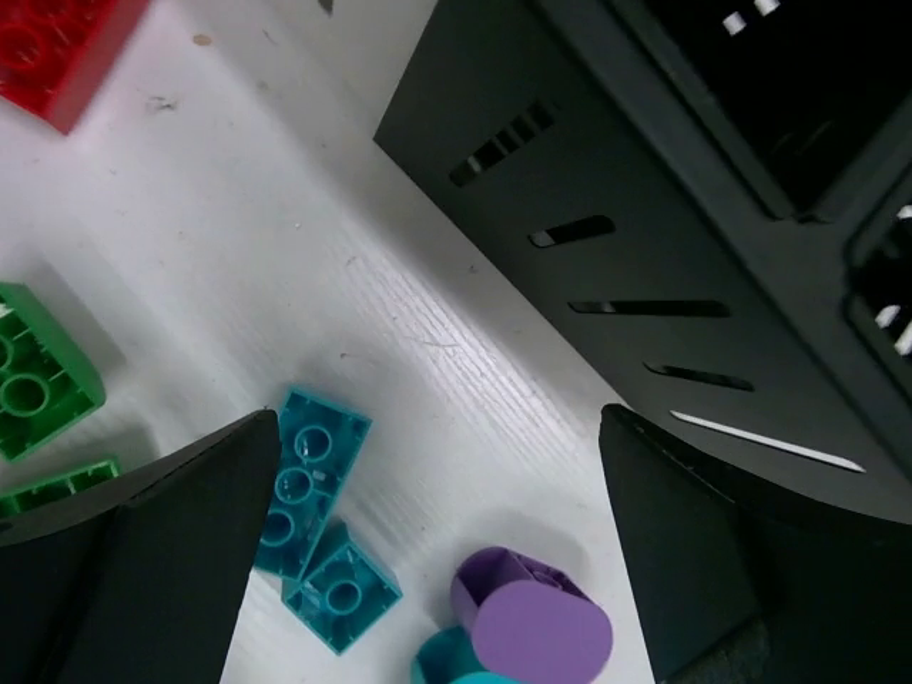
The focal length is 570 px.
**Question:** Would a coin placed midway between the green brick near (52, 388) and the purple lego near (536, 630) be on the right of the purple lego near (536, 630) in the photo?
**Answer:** No.

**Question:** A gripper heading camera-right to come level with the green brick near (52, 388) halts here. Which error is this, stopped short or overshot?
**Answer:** Overshot.

